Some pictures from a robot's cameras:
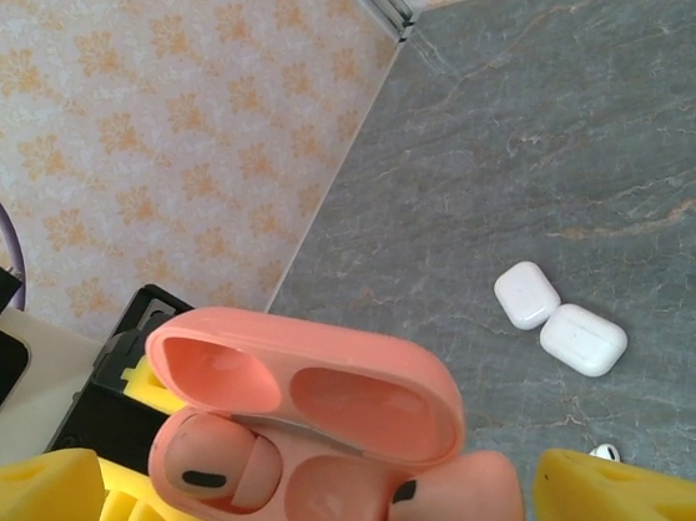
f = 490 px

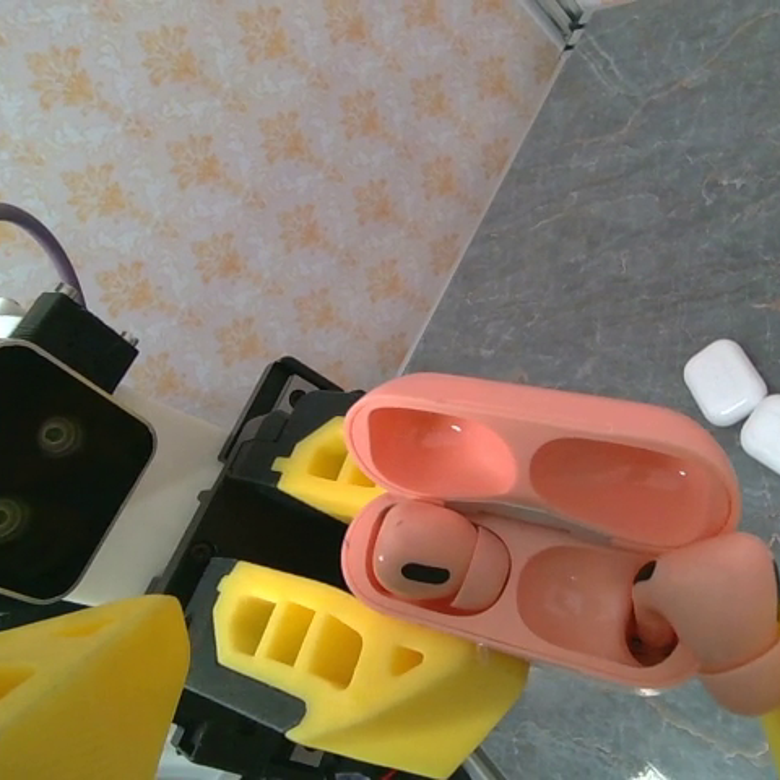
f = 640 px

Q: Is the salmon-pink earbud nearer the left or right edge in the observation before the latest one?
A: left
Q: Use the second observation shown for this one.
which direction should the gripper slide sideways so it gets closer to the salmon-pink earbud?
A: right
